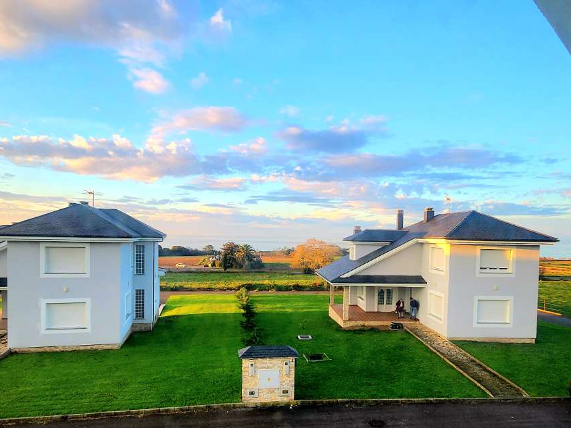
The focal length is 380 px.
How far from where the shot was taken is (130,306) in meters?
18.5

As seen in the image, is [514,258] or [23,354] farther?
[514,258]

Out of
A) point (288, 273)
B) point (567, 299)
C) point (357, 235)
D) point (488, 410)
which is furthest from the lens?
point (288, 273)

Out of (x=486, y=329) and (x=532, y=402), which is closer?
(x=532, y=402)

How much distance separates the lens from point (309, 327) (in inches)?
818

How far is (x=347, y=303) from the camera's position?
20.4 meters

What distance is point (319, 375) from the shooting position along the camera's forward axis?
43.4 ft

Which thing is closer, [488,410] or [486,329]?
[488,410]

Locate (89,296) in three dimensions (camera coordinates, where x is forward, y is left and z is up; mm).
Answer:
(15728, 8479, -3689)

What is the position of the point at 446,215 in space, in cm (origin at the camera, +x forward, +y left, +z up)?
(2300, -963, -32)

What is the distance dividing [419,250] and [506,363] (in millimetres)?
7802

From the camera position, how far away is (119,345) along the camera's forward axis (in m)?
16.0

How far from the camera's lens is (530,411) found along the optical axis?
35.9 feet

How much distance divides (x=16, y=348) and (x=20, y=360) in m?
1.20

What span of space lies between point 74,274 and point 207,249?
141 feet

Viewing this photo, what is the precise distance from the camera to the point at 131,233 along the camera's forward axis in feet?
58.7

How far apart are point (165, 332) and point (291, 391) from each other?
1032 cm

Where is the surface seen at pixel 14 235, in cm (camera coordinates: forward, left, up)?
(1467, 1079, -97)

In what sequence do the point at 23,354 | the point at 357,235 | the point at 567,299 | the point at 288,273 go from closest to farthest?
1. the point at 23,354
2. the point at 357,235
3. the point at 567,299
4. the point at 288,273

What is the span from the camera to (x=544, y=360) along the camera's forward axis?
50.8 ft

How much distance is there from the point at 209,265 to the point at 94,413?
36.8 meters

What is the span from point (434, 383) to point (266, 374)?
6.15m

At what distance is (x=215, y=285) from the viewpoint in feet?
117
